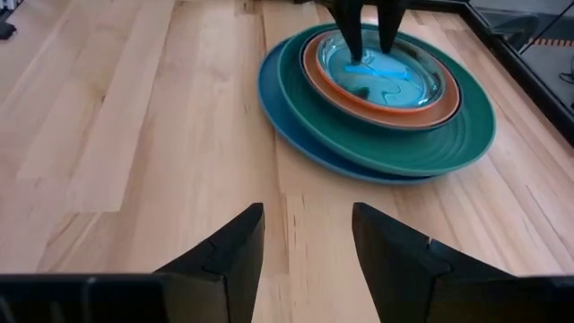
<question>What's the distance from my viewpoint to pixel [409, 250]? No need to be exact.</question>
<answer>7 centimeters.</answer>
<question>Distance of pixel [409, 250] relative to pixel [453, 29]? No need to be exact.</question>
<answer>59 centimeters.</answer>
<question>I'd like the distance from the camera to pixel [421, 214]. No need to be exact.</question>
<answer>28 centimeters.</answer>
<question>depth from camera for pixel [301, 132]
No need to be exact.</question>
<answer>30 centimeters.</answer>
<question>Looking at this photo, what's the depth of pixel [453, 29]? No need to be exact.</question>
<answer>52 centimeters.</answer>
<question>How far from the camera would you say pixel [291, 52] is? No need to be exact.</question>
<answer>34 centimeters.</answer>
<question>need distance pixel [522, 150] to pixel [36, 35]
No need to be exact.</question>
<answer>61 centimeters.</answer>
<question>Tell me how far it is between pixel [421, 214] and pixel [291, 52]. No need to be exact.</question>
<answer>23 centimeters.</answer>
